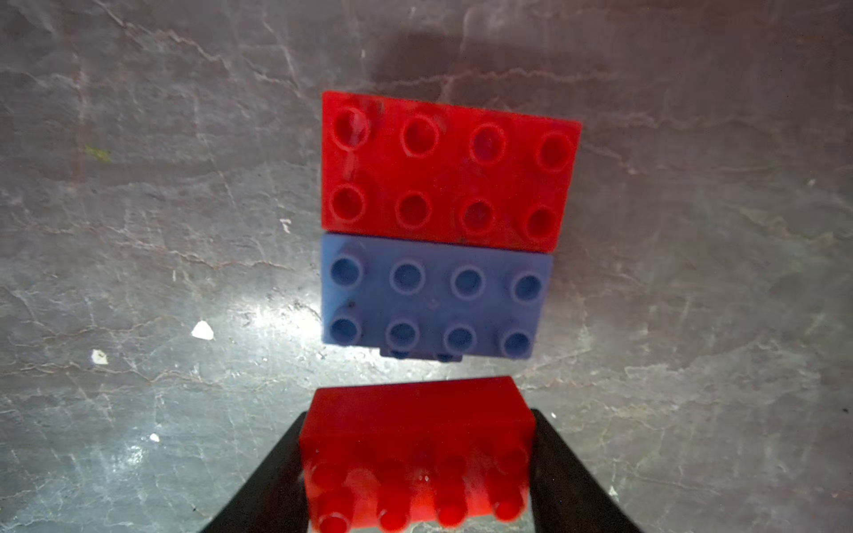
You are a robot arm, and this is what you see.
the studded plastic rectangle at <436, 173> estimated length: 6 cm.
